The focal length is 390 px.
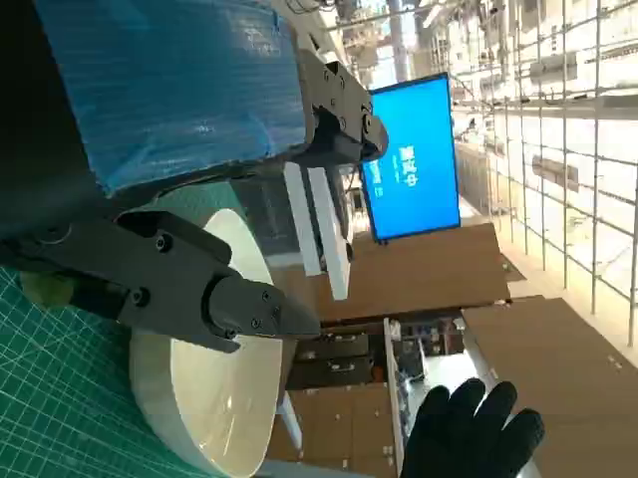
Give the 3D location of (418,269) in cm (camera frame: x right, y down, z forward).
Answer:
(91.5, 25.3, 356.1)

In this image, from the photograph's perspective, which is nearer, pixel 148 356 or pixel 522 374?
pixel 148 356

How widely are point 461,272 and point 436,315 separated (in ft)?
1.506

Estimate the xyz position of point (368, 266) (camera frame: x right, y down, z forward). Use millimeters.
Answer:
(467, 229, 3610)

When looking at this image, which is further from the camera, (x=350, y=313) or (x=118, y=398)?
(x=350, y=313)

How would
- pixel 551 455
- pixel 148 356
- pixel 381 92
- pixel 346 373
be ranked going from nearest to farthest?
pixel 148 356 < pixel 381 92 < pixel 551 455 < pixel 346 373

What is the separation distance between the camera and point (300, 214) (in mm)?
1495

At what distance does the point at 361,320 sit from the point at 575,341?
1.569 m

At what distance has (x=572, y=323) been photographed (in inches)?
109.09

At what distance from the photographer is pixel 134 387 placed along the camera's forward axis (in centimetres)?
28.6

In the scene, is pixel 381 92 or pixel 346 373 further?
pixel 346 373

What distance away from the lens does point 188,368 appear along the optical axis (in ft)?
1.237

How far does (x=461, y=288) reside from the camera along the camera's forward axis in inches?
136.37

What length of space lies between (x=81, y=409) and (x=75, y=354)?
1.44 inches

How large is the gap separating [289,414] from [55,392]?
2.901 ft

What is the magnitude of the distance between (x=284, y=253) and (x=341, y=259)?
1.517ft

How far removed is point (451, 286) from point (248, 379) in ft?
10.781

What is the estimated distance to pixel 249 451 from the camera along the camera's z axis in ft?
1.275

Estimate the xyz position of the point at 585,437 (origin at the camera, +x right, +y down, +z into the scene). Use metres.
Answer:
(1.351, 0.990, 1.952)

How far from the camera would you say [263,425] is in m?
0.424

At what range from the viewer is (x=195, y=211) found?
0.444 m

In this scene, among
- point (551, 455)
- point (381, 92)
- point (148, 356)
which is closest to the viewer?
point (148, 356)

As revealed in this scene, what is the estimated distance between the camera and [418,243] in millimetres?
3674
